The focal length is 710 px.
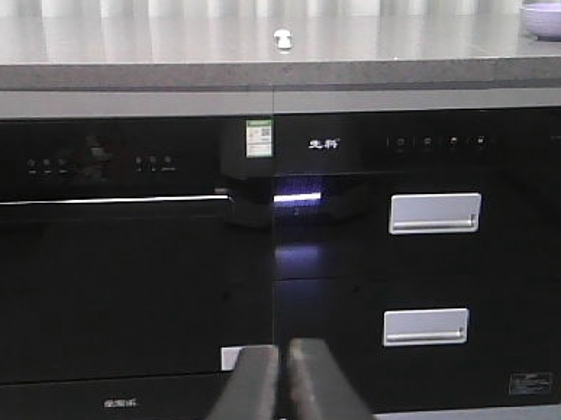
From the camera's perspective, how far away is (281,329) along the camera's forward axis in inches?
53.18

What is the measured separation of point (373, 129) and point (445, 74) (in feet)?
0.483

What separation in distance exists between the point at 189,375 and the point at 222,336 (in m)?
0.104

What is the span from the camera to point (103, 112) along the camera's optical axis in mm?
1168

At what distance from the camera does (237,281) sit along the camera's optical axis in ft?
4.267

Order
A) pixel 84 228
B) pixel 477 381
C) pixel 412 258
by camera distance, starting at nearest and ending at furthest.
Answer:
pixel 84 228 → pixel 412 258 → pixel 477 381

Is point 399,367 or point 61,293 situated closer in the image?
point 61,293

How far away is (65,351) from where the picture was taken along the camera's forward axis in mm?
1313

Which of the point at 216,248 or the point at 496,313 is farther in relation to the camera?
the point at 496,313

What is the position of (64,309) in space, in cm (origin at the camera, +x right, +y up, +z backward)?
(-38.3, -17.7, -127.9)

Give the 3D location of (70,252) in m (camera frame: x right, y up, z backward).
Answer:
(-0.362, -0.074, -1.240)

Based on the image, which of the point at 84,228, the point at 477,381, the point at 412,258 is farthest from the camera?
the point at 477,381

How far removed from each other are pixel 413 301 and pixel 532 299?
23.0 centimetres

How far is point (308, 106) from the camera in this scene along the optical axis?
1.194 m

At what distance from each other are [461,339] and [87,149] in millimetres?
784

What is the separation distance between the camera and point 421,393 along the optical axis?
1.438 metres

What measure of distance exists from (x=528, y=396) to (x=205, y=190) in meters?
0.785

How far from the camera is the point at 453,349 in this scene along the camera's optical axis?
1405mm

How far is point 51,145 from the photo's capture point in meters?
1.177

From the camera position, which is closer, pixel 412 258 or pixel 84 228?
pixel 84 228

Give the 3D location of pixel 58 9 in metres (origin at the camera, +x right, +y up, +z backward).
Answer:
(-0.533, 0.483, -1.736)

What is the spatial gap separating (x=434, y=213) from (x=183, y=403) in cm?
60.0

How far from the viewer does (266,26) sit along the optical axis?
153.8cm
